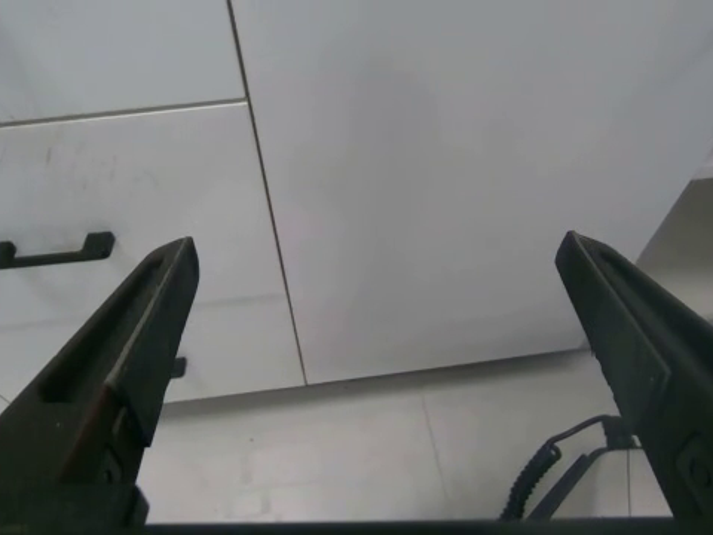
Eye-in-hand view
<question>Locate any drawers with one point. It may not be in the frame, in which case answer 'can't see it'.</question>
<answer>(64, 164)</answer>
